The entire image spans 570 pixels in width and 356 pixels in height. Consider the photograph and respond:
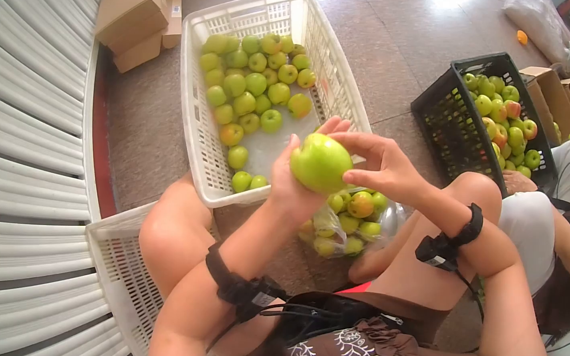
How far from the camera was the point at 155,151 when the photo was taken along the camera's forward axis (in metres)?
0.79

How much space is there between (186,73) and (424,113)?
739 mm

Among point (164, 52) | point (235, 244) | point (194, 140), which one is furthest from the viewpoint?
point (164, 52)

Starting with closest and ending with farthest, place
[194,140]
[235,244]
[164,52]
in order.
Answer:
[235,244]
[194,140]
[164,52]

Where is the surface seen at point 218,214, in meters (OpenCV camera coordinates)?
(-0.208, 0.115, 0.750)

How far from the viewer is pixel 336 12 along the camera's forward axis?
2.674 feet

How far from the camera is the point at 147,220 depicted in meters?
0.30

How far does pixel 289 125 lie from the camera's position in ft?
2.44

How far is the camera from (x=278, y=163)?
296 mm

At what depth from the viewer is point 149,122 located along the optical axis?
0.80 metres

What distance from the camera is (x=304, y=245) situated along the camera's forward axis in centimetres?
72.7

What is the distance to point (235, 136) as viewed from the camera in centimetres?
69.2

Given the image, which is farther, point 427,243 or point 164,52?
point 164,52

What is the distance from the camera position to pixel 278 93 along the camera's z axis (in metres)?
0.72

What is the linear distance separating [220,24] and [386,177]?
642 mm

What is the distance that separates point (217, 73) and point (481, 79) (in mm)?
799

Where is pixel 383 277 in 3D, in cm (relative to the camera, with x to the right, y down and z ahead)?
(19.6, 20.5, 44.1)

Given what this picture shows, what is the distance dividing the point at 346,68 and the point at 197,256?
466 mm

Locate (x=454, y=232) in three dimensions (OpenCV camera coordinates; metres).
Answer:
(0.217, 0.076, 0.259)

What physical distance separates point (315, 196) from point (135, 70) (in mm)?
967

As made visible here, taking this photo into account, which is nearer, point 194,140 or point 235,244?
point 235,244

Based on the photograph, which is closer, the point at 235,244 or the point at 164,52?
the point at 235,244

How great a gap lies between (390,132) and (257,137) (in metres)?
0.43
